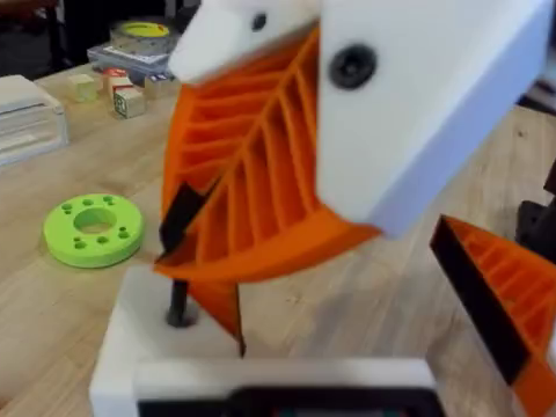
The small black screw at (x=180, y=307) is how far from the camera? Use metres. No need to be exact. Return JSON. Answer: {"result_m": 0.12}
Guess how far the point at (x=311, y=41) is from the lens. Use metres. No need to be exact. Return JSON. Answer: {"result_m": 0.13}
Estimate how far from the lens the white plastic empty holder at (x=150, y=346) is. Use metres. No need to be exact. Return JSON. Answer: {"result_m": 0.11}
